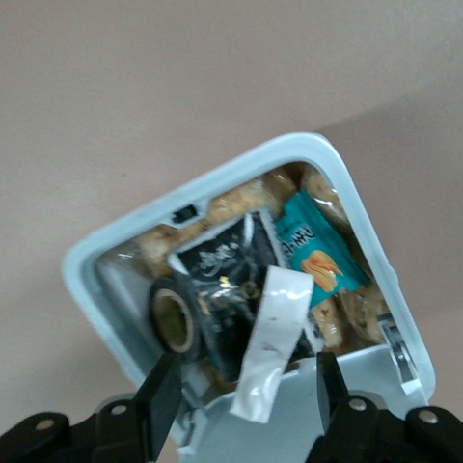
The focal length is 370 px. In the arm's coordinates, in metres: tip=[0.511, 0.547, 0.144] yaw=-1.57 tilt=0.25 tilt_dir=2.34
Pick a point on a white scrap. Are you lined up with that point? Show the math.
White scrap: at (272, 341)
Where the gripper would land: (259, 337)
Gap right in the picture ≈ 0.007 m
Gap up in the picture ≈ -0.003 m
Picture right, in the arm's axes = (cos(yaw), sin(yaw)) = (cos(-1.57), sin(-1.57)) = (0.001, -1.000)
Picture up, in the arm's axes = (-sin(yaw), cos(yaw)) = (1.000, 0.001)
Move = gap right · picture right + gap up · picture up = 0.007 · (0.001, -1.000) + (-0.003) · (1.000, 0.001) = (-0.003, -0.007) m
New position = tip + move = (0.511, 0.547) + (-0.003, -0.007) = (0.508, 0.540) m
Distance to move = √((-0.003)² + (-0.007)²) = 0.008 m
Lined up (within 0.02 m)? 0.008 < 0.02, so yes
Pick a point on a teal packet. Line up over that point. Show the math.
Teal packet: at (313, 253)
Where the gripper would land: (259, 337)
Gap right in the picture ≈ 0.025 m
Gap up in the picture ≈ 0.039 m
Picture right, in the arm's axes = (cos(yaw), sin(yaw)) = (cos(-1.57), sin(-1.57)) = (0.001, -1.000)
Picture up, in the arm's axes = (-sin(yaw), cos(yaw)) = (1.000, 0.001)
Move = gap right · picture right + gap up · picture up = 0.025 · (0.001, -1.000) + 0.039 · (1.000, 0.001) = (0.039, -0.025) m
New position = tip + move = (0.511, 0.547) + (0.039, -0.025) = (0.550, 0.522) m
Distance to move = √(0.039² + (-0.025)²) = 0.046 m
Lined up before moving (within 0.02 m)? 0.046 ≥ 0.02, so no
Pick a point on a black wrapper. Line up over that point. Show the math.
Black wrapper: at (224, 280)
Where the gripper would land: (259, 337)
Gap right in the picture ≈ -0.020 m
Gap up in the picture ≈ 0.026 m
Picture right, in the arm's axes = (cos(yaw), sin(yaw)) = (cos(-1.57), sin(-1.57)) = (0.001, -1.000)
Picture up, in the arm's axes = (-sin(yaw), cos(yaw)) = (1.000, 0.001)
Move = gap right · picture right + gap up · picture up = -0.020 · (0.001, -1.000) + 0.026 · (1.000, 0.001) = (0.026, 0.020) m
New position = tip + move = (0.511, 0.547) + (0.026, 0.020) = (0.537, 0.567) m
Distance to move = √(0.026² + 0.020²) = 0.033 m
Lined up before moving (within 0.02 m)? 0.033 ≥ 0.02, so no
